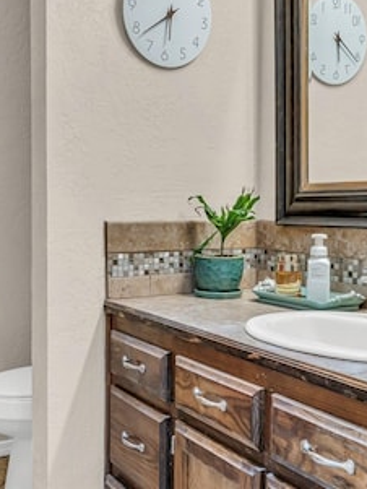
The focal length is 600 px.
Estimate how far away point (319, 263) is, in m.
1.525
